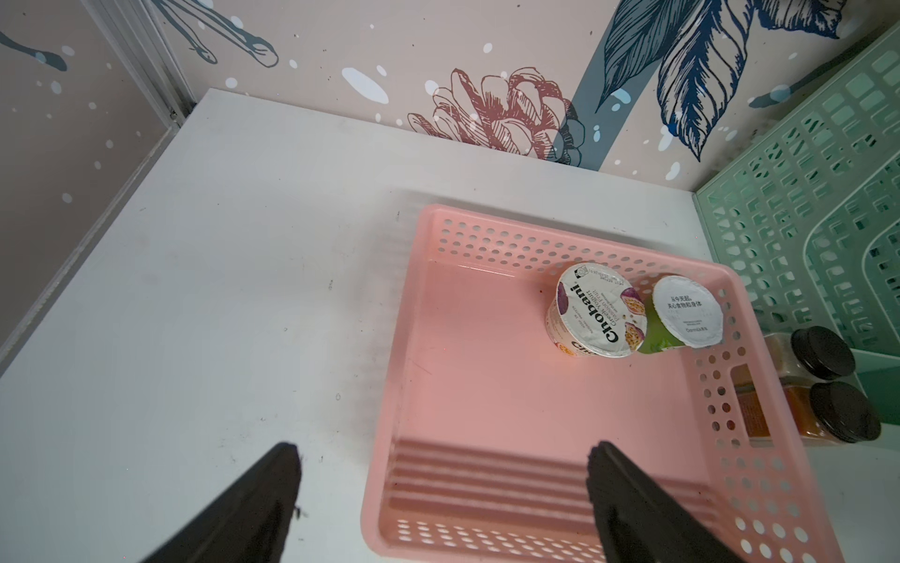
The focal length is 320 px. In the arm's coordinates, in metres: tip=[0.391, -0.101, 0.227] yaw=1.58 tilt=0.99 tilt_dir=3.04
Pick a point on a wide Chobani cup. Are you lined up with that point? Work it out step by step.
Wide Chobani cup: pixel (598, 317)
Where the gripper would land if it went straight down: (404, 462)
Offset right in the image ~ 0.178 m
Offset up in the image ~ 0.115 m
Image right, in the arm's axes = (cos(yaw), sin(yaw)) = (cos(1.58), sin(1.58)) = (-0.009, 1.000)
Image up, in the arm's axes = (-sin(yaw), cos(yaw)) = (-1.000, -0.009)
Move = offset right * image right + offset up * image up = 0.178 * (-0.009, 1.000) + 0.115 * (-1.000, -0.009) = (-0.117, 0.177) m
Goal = tip + move = (0.391, -0.101) + (-0.117, 0.177) = (0.274, 0.076) m
Length of the move = sqrt((-0.117)**2 + 0.177**2) = 0.212 m
Lined up (within 0.02 m)? 0.212 >= 0.02, so no
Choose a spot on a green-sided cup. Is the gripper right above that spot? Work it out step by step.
Green-sided cup: pixel (687, 313)
Where the gripper would land if it went straight down: (404, 462)
Offset right in the image ~ 0.267 m
Offset up in the image ~ 0.120 m
Image right, in the arm's axes = (cos(yaw), sin(yaw)) = (cos(1.58), sin(1.58)) = (-0.009, 1.000)
Image up, in the arm's axes = (-sin(yaw), cos(yaw)) = (-1.000, -0.009)
Move = offset right * image right + offset up * image up = 0.267 * (-0.009, 1.000) + 0.120 * (-1.000, -0.009) = (-0.122, 0.266) m
Goal = tip + move = (0.391, -0.101) + (-0.122, 0.266) = (0.269, 0.165) m
Length of the move = sqrt((-0.122)**2 + 0.266**2) = 0.293 m
Lined up (within 0.02 m)? 0.293 >= 0.02, so no
